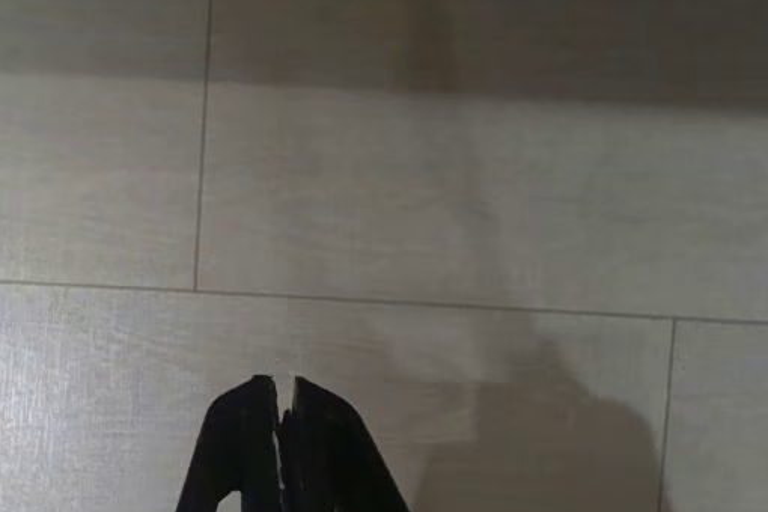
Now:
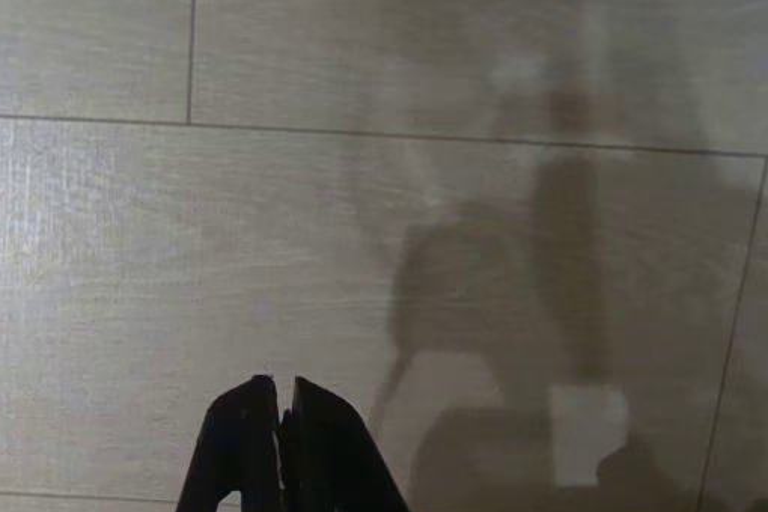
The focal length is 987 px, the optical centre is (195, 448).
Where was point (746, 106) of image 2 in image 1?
[651, 279]
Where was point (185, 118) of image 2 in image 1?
[193, 286]
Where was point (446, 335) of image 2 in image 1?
[415, 466]
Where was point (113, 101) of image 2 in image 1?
[133, 273]
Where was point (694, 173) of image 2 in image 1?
[615, 332]
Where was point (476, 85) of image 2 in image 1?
[430, 261]
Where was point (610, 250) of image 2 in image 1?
[551, 395]
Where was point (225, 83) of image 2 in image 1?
[225, 259]
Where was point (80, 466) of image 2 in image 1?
out of view
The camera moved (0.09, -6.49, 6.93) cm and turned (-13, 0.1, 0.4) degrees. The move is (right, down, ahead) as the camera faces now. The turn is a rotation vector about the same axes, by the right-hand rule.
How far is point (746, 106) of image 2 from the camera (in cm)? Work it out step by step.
In image 1: (651, 279)
Lens distortion: small
Corrected for the turn = (651, 279) rotated by (13, -0.1, -0.4) degrees = (678, 32)
Disparity in y = 32 - 106 = -74 px
Pixels from centre = 32 - 448 = -416 px
Depth = (focal length * move down - pixels from centre * move ahead) / disparity = (987 * (-6.49) - (-416) * 6.93) / (-74) = (-6405.63 - (-2882.88)) / (-74) = -3522.75 / (-74) = 47.6 cm
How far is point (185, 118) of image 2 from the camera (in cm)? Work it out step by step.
In image 1: (193, 286)
Lens distortion: small
Corrected for the turn = (193, 286) rotated by (13, -0.1, -0.4) degrees = (189, 43)
Disparity in y = 43 - 118 = -75 px
Pixels from centre = 43 - 448 = -405 px
Depth = (focal length * move down - pixels from centre * move ahead) / disparity = (987 * (-6.49) - (-405) * 6.93) / (-75) = (-6405.63 - (-2806.65)) / (-75) = -3598.98 / (-75) = 48.0 cm
